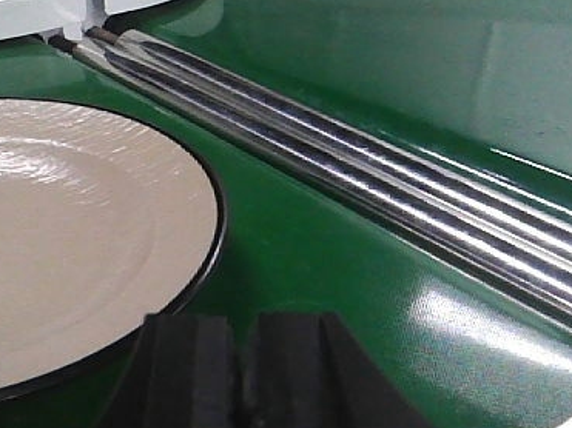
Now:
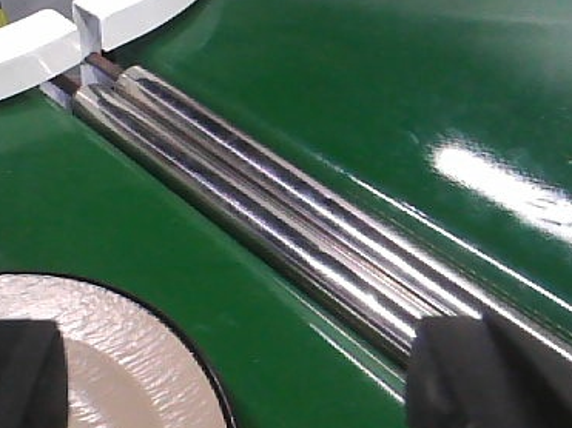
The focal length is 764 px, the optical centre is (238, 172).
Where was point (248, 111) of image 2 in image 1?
[237, 61]
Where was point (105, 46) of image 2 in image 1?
[109, 11]
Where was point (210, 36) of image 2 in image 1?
[203, 17]
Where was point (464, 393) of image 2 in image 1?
on the gripper
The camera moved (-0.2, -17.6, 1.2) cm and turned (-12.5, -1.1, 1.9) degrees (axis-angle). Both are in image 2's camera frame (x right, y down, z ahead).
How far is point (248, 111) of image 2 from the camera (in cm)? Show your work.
Match in image 1: (237, 61)
Lens distortion: small
With the camera's turn undone = (237, 61) rotated by (12.5, 1.1, -1.9) degrees = (245, -118)
Shift in y = -118 − 111 = -229 px
Pixels from centre = -118 − 172 = -290 px
Depth = (focal length × move down − pixels from centre × move ahead) ÷ shift = (764 × (-17.6) − (-290) × 1.2) ÷ (-229) = (-13446.4 − (-348)) ÷ (-229) = -13098.4 ÷ (-229) = 57.2 cm
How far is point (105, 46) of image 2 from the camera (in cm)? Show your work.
Match in image 1: (109, 11)
Lens distortion: small
With the camera's turn undone = (109, 11) rotated by (12.5, 1.1, -1.9) degrees = (107, -169)
Shift in y = -169 − 46 = -215 px
Pixels from centre = -169 − 172 = -341 px
Depth = (focal length × move down − pixels from centre × move ahead) ÷ shift = (764 × (-17.6) − (-341) × 1.2) ÷ (-215) = (-13446.4 − (-409.2)) ÷ (-215) = -13037.2 ÷ (-215) = 60.6 cm
